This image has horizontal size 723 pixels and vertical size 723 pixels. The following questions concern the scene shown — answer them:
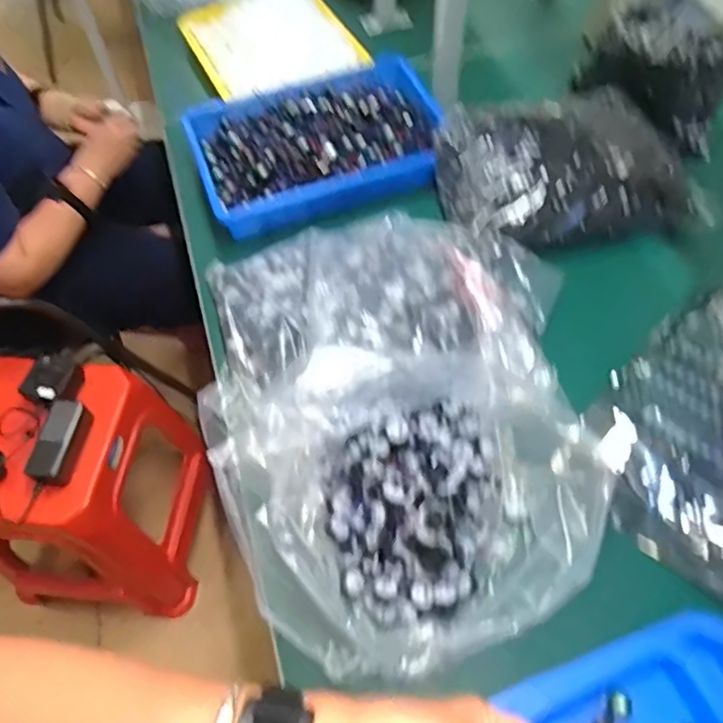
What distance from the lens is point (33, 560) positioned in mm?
1350

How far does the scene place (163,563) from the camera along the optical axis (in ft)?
3.970

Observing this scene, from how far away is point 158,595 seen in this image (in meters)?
1.240

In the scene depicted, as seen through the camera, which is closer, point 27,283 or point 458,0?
point 458,0

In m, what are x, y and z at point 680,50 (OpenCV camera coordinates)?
(0.451, -0.439, 0.856)

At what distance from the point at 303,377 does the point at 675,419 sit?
0.431 m

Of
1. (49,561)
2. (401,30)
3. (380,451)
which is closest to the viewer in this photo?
(380,451)

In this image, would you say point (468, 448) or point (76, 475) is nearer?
point (468, 448)

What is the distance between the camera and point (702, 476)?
0.638 m

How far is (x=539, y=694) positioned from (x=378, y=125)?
76.5 centimetres

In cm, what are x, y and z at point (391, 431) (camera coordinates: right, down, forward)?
(3.0, 6.9, 59.2)

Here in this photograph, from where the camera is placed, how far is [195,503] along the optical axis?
1308mm

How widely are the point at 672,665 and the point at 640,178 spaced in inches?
22.43

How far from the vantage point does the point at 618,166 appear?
2.577 ft

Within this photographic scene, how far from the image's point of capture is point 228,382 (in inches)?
29.71

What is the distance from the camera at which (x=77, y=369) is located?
1080 mm

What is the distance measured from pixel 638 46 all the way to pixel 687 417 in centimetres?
54.5

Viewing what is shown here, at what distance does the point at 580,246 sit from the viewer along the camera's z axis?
0.826m

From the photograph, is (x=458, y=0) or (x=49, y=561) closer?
(x=458, y=0)

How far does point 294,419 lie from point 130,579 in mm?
815

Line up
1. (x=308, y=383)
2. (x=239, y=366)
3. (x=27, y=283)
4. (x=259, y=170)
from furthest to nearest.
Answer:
(x=27, y=283) > (x=259, y=170) > (x=239, y=366) > (x=308, y=383)

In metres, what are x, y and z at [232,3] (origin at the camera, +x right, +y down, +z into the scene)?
(-0.240, -0.667, 1.129)

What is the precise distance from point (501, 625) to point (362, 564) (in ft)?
0.463
